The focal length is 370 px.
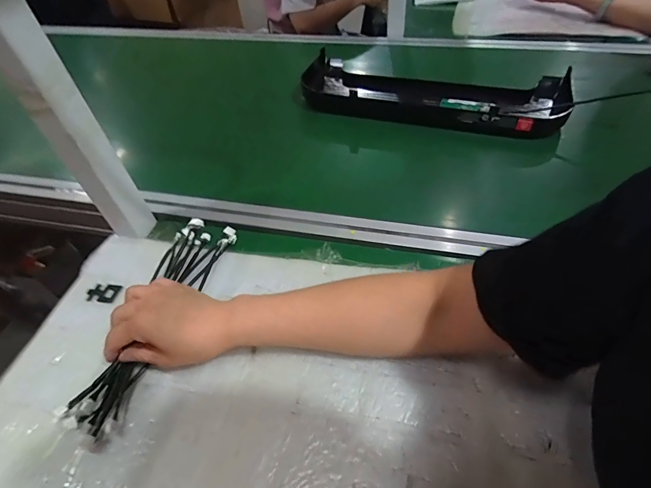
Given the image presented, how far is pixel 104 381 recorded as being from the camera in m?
0.378

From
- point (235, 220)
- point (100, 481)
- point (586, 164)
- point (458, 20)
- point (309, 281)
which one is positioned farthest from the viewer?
point (458, 20)

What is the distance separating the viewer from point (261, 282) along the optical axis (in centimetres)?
45.4

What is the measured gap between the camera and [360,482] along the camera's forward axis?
31.1 centimetres

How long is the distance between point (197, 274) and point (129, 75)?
94.7 cm

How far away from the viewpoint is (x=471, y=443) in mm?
323

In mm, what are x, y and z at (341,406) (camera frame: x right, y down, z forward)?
(16, 152, 352)

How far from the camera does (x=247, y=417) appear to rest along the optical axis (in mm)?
353

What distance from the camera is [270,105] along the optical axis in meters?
1.036

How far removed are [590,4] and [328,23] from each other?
2.771 feet

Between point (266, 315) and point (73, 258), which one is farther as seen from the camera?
point (73, 258)

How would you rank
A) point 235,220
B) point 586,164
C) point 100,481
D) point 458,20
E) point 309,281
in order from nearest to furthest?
point 100,481
point 309,281
point 235,220
point 586,164
point 458,20

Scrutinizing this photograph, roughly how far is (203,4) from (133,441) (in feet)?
6.381

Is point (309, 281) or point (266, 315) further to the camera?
point (309, 281)

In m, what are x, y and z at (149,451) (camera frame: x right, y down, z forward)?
(-0.155, 0.184, 0.340)

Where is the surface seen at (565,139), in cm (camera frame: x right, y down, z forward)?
(40.9, -17.8, 62.2)

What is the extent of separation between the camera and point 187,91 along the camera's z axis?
1081 mm

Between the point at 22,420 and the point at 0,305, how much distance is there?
93.3cm

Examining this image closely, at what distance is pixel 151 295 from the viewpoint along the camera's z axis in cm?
36.9

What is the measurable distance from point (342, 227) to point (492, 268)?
24.4 cm

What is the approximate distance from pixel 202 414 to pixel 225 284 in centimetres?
14.9

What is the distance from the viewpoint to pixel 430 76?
3.170 feet
